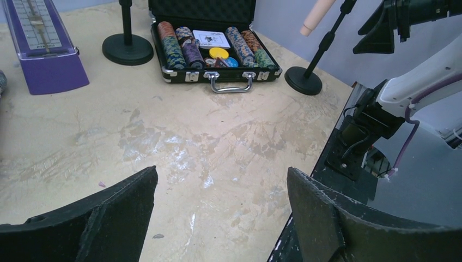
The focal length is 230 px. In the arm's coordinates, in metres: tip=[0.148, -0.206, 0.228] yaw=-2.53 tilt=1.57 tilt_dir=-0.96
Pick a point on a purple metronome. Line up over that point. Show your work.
Purple metronome: pixel (53, 71)
Spot straight below the gripper: (186, 259)
Gap right in the picture ~ -0.266 m
Gap up in the picture ~ 0.262 m
Picture right, in the arm's axes = (cos(yaw), sin(yaw)) = (cos(-2.53), sin(-2.53)) = (-0.819, -0.574)
Picture up, in the arm's axes = (-sin(yaw), cos(yaw)) = (0.574, -0.819)
Move = gap right * picture right + gap up * picture up = -0.266 * (-0.819, -0.574) + 0.262 * (0.574, -0.819) = (0.368, -0.062) m
Goal = tip + move = (0.148, -0.206) + (0.368, -0.062) = (0.516, -0.268) m
Distance to move = sqrt(0.368**2 + (-0.062)**2) = 0.373 m
Lined up already (within 0.02 m)? 0.373 >= 0.02, so no
